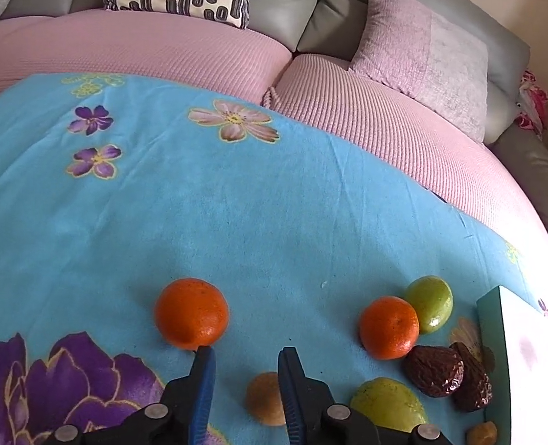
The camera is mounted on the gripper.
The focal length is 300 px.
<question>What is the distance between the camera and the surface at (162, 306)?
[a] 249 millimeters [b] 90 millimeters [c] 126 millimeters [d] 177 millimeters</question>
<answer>[c]</answer>
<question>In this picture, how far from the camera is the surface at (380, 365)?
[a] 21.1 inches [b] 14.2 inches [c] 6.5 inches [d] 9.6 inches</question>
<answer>[c]</answer>
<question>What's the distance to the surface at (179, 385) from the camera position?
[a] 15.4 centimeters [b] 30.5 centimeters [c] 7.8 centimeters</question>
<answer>[c]</answer>
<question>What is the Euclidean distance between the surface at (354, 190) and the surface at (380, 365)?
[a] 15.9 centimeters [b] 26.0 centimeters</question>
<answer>[a]</answer>
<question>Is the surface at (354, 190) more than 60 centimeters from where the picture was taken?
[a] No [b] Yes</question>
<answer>[a]</answer>
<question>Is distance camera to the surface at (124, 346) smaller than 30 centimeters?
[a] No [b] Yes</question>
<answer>[b]</answer>
